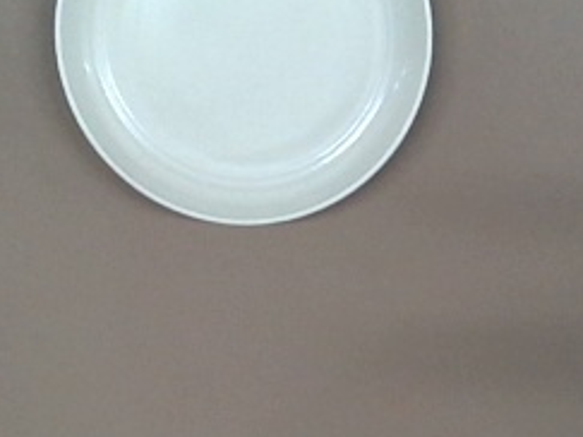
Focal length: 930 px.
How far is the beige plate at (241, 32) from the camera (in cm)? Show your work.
Real span ≈ 20.1 cm
Opposite edges: (53, 34), (433, 34)
Span in the image = 433 - 53 = 380 px
Depth = focal length × real span / span in the image = 930 × 20.1 / 380 = 49.2 cm
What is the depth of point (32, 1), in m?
0.504
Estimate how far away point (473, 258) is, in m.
0.556
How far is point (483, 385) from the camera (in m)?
0.581
